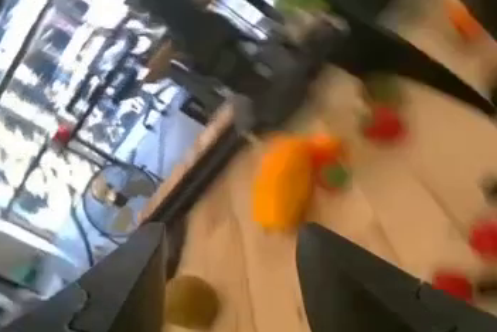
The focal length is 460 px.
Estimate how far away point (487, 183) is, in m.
0.299
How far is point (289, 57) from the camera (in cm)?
62.8
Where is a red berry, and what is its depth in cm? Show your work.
Pixel: (494, 239)
Endpoints: (494, 220), (494, 260)
Size in pixels = 260 - 220 = 40 px
True size ≈ 2.3 cm
Distance = focal length * true size / size in pixels = 460 * 2.3 / 40 = 26.4 cm
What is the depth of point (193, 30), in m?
0.576
